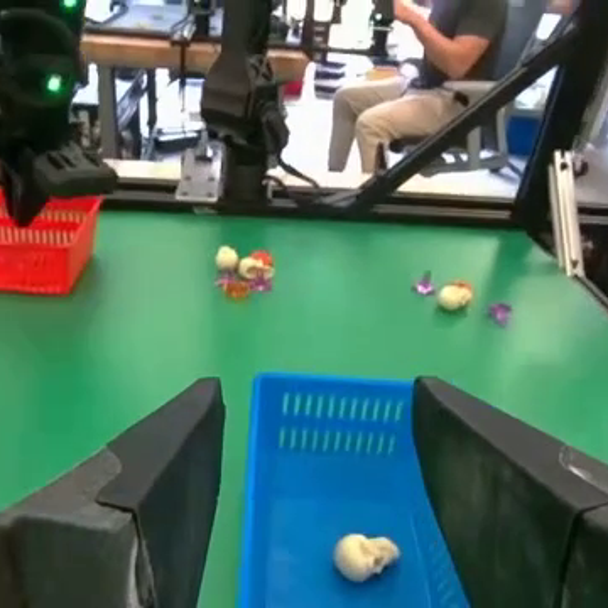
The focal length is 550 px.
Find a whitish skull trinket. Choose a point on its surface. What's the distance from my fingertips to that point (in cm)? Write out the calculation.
Where the fingertips would meet: at (317, 404), depth ≈ 11.0 cm
Whitish skull trinket: at (363, 554), depth ≈ 27.7 cm
Forward = object depth − fingertip depth = 27.7 − 11.0 = 16.7 cm
Right of the fingertips ≈ 4.0 cm
Down from the fingertips ≈ 10.6 cm
Total distance = √(forward² + right² + down²) = √(16.7² + 4.0² + 10.6²) = 20.2 cm
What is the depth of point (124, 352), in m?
0.434
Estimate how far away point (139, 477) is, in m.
0.066
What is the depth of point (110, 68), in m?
1.754
